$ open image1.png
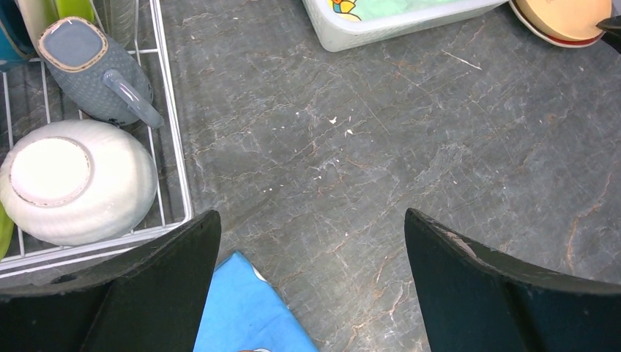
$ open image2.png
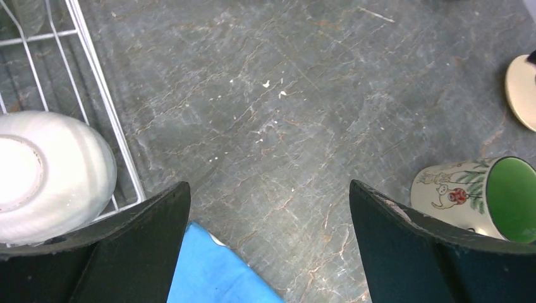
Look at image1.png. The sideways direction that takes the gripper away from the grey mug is right.
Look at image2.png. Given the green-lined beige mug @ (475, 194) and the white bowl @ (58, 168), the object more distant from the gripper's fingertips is the green-lined beige mug.
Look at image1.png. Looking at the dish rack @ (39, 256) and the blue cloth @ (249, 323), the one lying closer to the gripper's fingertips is the blue cloth.
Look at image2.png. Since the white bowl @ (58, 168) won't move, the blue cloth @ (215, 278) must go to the left in the image to meet it.
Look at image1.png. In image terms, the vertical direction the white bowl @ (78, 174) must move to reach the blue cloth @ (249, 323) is down.
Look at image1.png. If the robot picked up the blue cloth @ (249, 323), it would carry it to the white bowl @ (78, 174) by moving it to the left in the frame.
